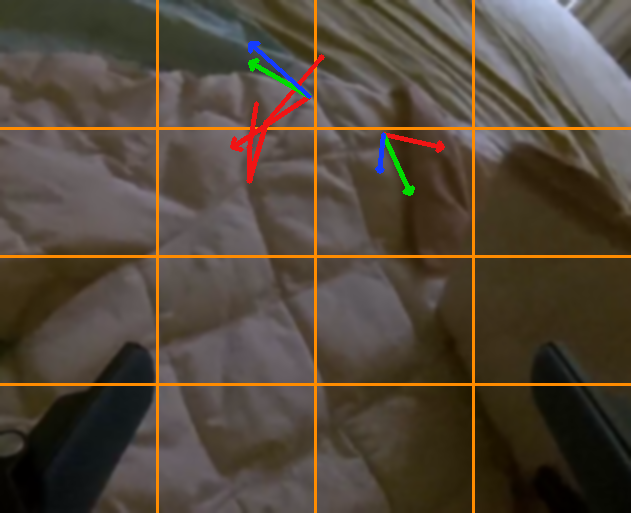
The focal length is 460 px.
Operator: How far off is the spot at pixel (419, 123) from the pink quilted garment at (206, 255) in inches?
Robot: About 7.7 inches.
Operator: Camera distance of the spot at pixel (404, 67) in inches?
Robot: About 18.5 inches.
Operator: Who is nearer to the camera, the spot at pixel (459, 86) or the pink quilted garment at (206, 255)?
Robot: The pink quilted garment at (206, 255).
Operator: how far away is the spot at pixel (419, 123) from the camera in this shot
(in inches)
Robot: About 13.0 inches.
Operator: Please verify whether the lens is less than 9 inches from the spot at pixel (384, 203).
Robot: No.
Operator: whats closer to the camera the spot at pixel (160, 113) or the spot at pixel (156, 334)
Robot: The spot at pixel (156, 334).
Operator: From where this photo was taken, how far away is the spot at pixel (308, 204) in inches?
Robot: About 10.5 inches.
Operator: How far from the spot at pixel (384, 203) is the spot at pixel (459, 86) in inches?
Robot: About 12.0 inches.
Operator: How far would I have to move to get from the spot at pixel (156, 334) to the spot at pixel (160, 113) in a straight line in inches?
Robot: About 5.0 inches.
